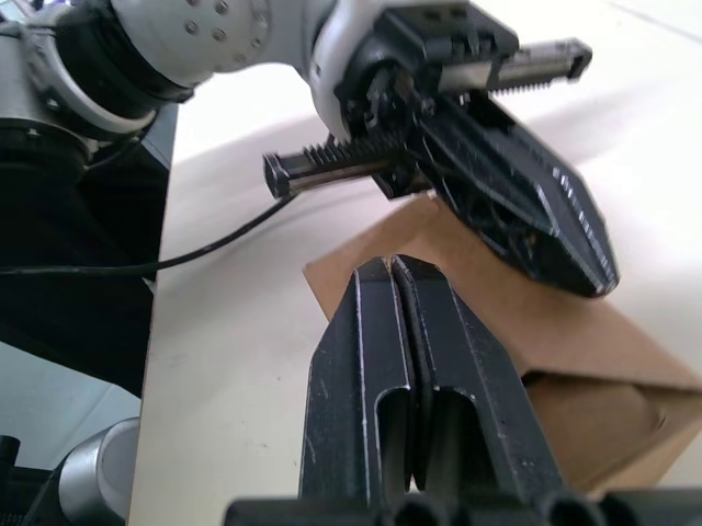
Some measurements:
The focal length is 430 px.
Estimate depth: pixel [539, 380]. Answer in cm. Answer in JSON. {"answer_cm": 9.5}
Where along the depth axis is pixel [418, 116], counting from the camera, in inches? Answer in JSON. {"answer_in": 5.0}
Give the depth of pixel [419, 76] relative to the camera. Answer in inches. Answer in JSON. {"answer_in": 4.8}
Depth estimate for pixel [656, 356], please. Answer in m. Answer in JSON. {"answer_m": 0.093}
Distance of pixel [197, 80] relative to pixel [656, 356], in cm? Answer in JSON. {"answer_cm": 20.2}
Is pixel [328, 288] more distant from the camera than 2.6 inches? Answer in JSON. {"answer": true}
